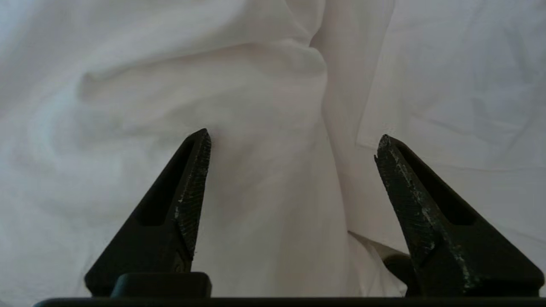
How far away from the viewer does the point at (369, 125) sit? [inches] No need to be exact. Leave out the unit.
8

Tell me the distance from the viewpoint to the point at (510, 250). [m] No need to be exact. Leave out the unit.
0.07

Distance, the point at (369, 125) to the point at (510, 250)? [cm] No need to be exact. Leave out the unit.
14

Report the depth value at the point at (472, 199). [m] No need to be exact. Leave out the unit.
0.19

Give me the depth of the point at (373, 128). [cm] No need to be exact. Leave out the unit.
20

